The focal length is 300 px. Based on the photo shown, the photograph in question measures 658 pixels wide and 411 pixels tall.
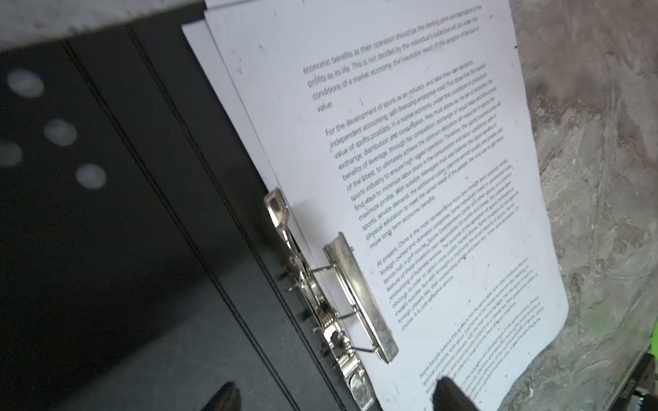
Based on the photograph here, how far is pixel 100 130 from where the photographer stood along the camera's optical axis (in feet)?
0.348

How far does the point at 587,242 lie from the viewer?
0.316 meters

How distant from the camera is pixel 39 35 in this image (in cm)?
10.1

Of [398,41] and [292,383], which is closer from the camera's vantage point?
[292,383]

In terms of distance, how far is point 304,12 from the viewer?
141 mm

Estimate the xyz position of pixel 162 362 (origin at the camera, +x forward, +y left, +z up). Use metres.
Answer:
(0.115, 0.066, -0.059)

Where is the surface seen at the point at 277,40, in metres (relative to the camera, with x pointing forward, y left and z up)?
(0.135, 0.022, 0.067)

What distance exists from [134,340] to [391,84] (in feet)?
0.540

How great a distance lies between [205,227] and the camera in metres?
0.122

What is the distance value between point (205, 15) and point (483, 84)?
7.01 inches

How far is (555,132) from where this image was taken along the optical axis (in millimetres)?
269

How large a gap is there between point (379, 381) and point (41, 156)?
0.180 m

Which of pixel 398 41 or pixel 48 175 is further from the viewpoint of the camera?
pixel 398 41

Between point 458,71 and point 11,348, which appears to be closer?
point 11,348

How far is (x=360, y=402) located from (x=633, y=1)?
19.46 inches

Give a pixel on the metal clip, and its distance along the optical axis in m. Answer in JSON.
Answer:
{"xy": [360, 303], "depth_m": 0.135}

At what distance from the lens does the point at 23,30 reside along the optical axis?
99 mm

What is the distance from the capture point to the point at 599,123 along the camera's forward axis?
315 millimetres
